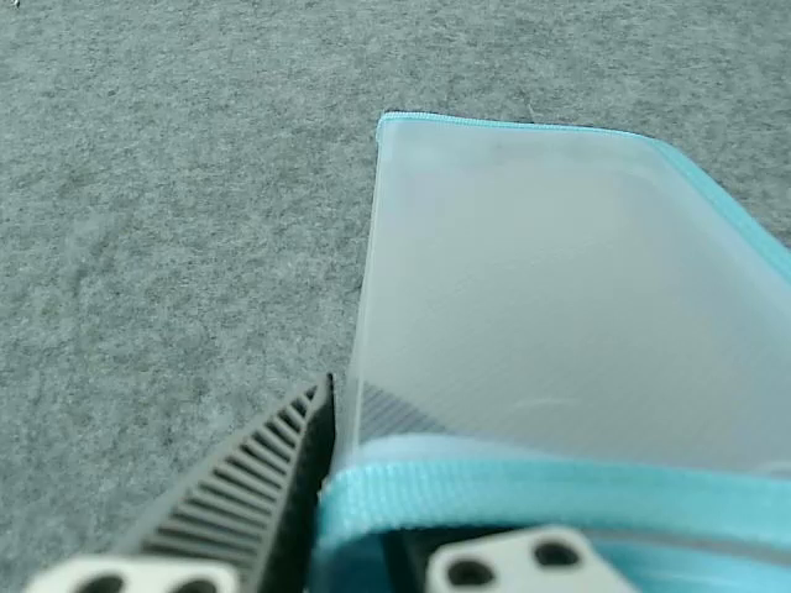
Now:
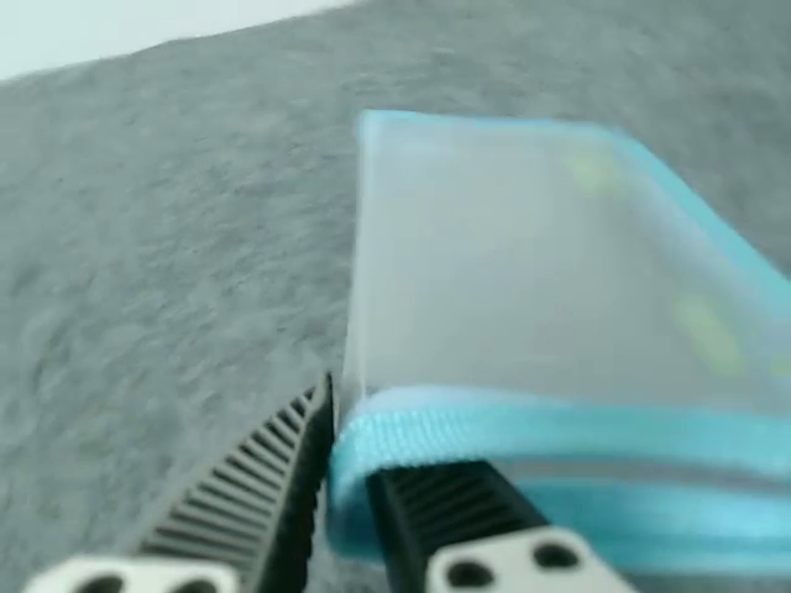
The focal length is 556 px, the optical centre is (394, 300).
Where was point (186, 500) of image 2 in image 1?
on the gripper
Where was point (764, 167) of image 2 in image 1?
out of view
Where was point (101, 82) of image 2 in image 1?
out of view
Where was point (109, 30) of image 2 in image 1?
out of view
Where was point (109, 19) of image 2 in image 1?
out of view
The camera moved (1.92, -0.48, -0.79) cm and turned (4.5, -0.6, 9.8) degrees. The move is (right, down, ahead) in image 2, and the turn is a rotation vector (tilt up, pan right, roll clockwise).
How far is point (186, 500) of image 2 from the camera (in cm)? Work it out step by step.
In image 1: it moves with the camera, so can't triangulate
Estimated depth: about 8.1 cm
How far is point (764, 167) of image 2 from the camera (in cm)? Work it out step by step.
In image 1: out of view, so can't triangulate
Estimated depth: about 22.7 cm
